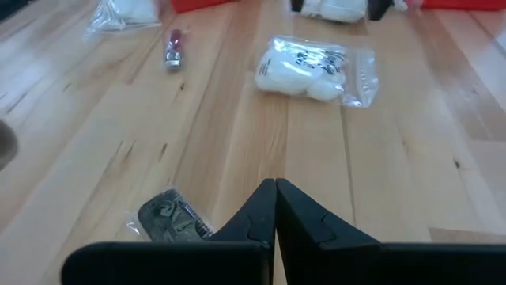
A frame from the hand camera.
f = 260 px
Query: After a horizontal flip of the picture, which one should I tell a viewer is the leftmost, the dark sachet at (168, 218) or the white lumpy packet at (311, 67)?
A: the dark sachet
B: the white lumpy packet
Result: B: the white lumpy packet
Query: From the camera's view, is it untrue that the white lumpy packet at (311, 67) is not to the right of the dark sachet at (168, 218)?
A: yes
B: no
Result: A: yes
